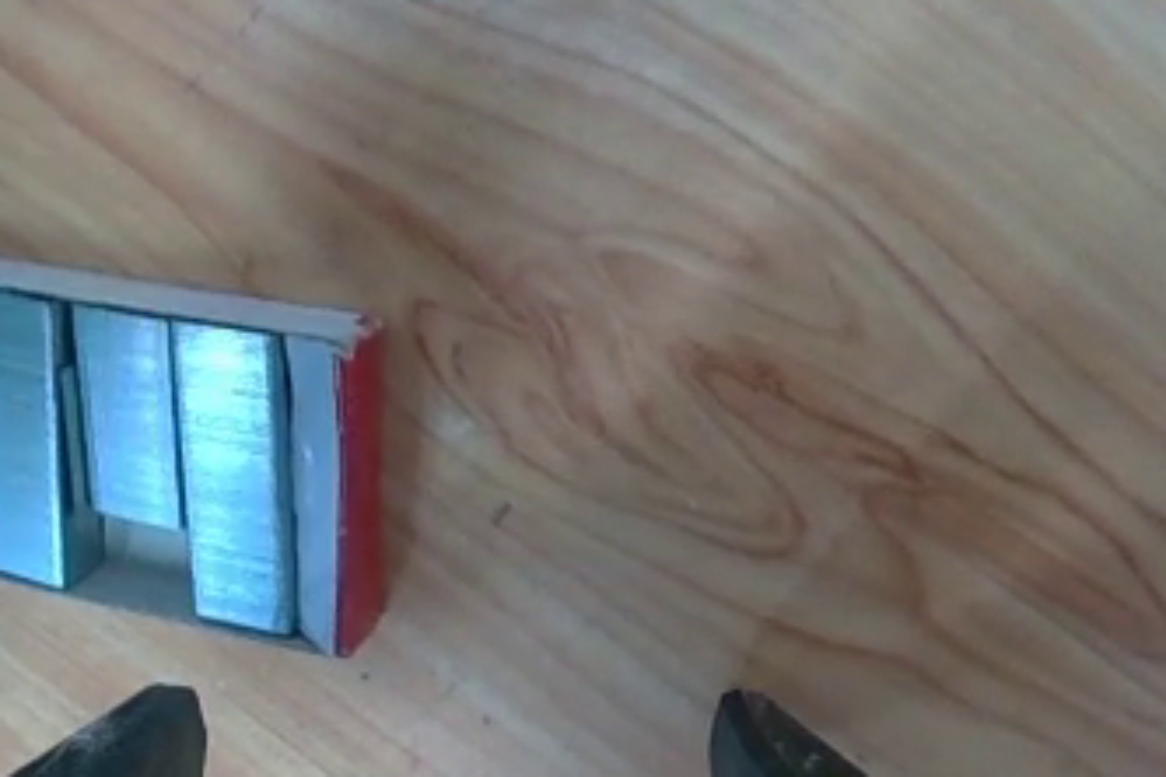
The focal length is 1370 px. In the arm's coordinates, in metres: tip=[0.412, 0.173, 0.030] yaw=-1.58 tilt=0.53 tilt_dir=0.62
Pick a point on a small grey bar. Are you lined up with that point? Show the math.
Small grey bar: pixel (229, 365)
Where the gripper would land: (492, 670)
Offset right in the image ≈ -0.026 m
Offset up in the image ≈ 0.037 m
Image right, in the arm's axes = (cos(yaw), sin(yaw)) = (cos(-1.58), sin(-1.58)) = (-0.009, -1.000)
Image up, in the arm's axes = (-sin(yaw), cos(yaw)) = (1.000, -0.009)
Move = offset right * image right + offset up * image up = -0.026 * (-0.009, -1.000) + 0.037 * (1.000, -0.009) = (0.037, 0.026) m
Target = tip + move = (0.412, 0.173) + (0.037, 0.026) = (0.449, 0.199) m
Distance to move = sqrt(0.037^2 + 0.026^2) = 0.045 m
Lined up (within 0.02 m)? 0.045 >= 0.02, so no
